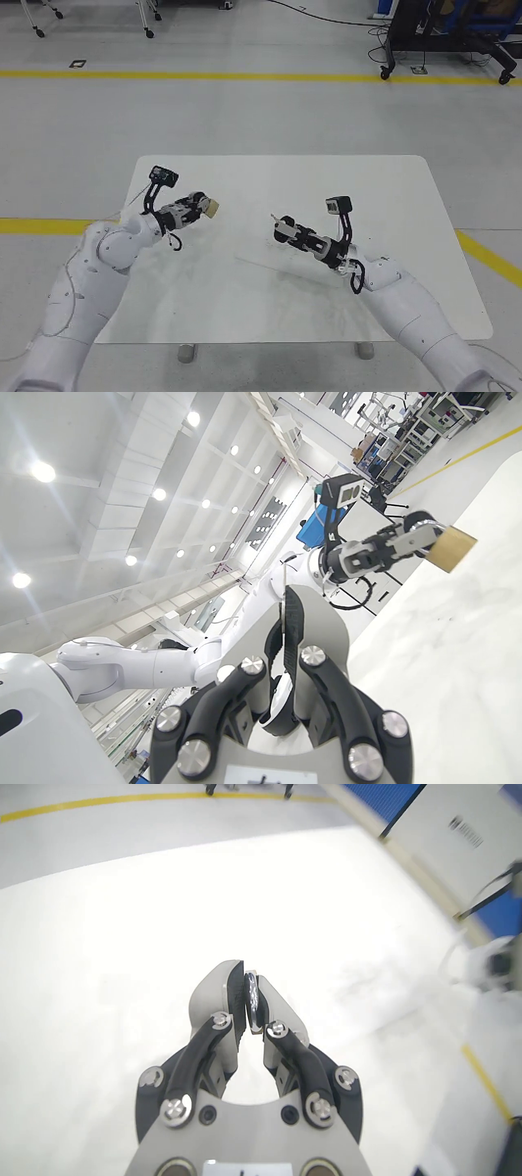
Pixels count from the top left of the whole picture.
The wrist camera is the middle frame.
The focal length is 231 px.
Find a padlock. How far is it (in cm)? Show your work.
Location: (453, 549)
Opposite edges: (438, 538), (462, 558)
Apparent size = sqrt((462 - 438)^2 + (558 - 538)^2) = 31 px
Actual size ≈ 3.4 cm
Distance = focal length * actual size / apparent size = 231 * 3.4 / 31 = 25.3 cm
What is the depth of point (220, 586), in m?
6.308
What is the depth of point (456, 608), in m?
0.319
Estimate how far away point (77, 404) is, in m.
2.251
